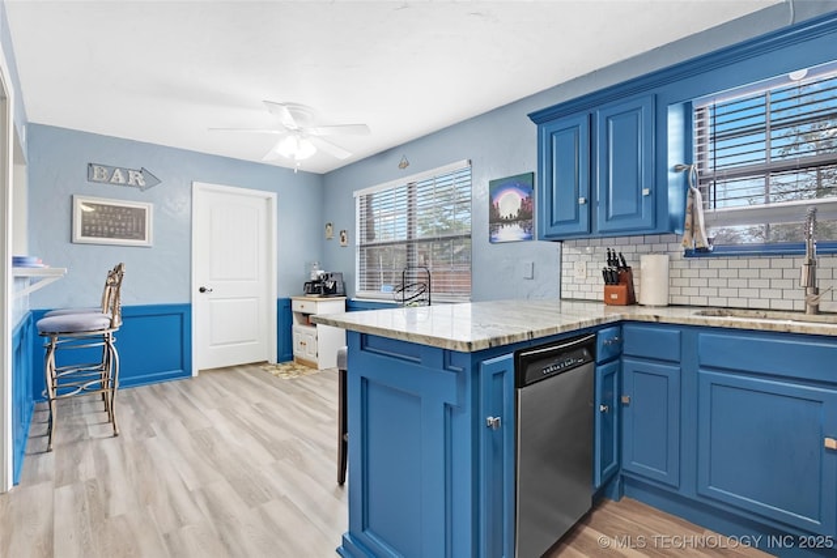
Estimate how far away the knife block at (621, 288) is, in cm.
237.3
